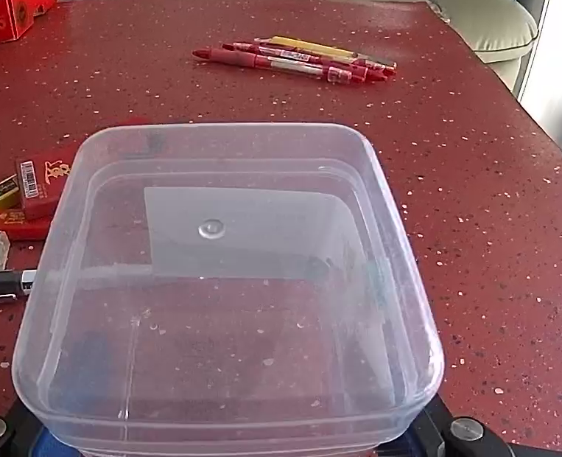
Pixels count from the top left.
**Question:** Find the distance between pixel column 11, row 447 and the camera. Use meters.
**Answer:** It's 0.067 meters away.

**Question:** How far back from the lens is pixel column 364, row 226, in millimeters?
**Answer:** It's about 94 millimeters away.

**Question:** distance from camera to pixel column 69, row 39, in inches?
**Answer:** 15.7 inches, roughly.

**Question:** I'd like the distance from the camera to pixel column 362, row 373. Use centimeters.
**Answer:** Estimated at 7.6 centimeters.

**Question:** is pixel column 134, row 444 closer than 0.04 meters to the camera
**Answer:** no

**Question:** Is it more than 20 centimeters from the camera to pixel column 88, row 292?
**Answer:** no

